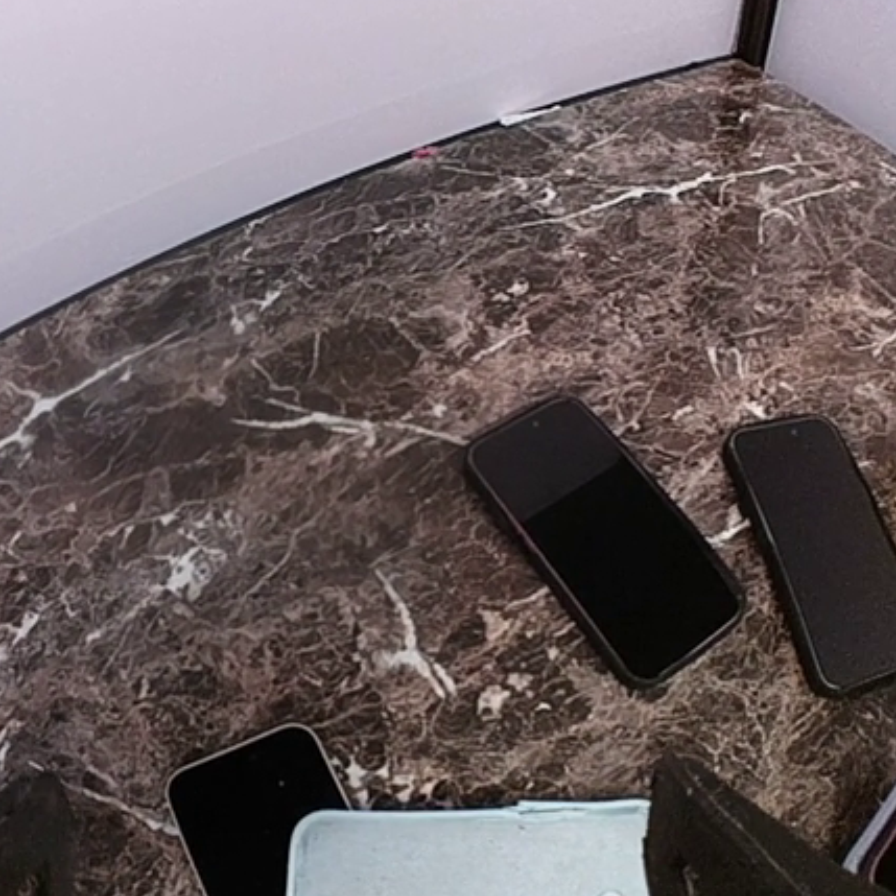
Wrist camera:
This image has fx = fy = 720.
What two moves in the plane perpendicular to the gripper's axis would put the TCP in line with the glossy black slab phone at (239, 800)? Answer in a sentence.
The alignment correction needed for the glossy black slab phone at (239, 800) in the gripper's own frame is 4.7 cm left and 15.9 cm down.
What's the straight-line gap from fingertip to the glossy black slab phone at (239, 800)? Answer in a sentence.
From the fingertips, the distance to the glossy black slab phone at (239, 800) comes to 20.6 cm.
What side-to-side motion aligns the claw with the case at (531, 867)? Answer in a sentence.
Measured sideways from the fingers, the position of the case at (531, 867) is 7.0 cm right.
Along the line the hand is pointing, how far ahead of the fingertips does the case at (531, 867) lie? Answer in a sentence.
Along the gripper's pointing direction, the case at (531, 867) lies ahead of the fingertips by 8.8 cm.
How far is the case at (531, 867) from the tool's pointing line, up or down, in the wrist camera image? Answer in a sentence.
In the gripper's frame, the case at (531, 867) sits relative to its pointing line, up or down, at 16.3 cm down.
